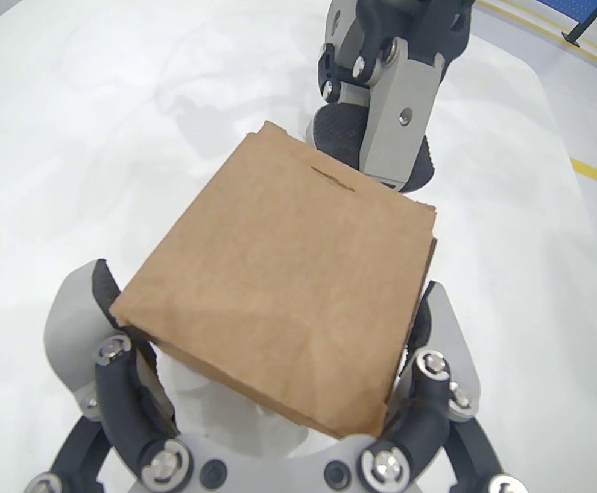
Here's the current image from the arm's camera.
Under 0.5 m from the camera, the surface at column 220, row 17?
Yes.

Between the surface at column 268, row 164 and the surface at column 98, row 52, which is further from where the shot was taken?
The surface at column 98, row 52.

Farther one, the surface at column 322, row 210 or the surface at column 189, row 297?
The surface at column 322, row 210.

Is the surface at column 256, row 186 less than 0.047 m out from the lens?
No.

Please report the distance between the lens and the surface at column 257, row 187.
About 0.101 m.

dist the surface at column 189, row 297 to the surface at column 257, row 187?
About 0.045 m.

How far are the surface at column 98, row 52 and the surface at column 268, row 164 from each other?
About 0.234 m.

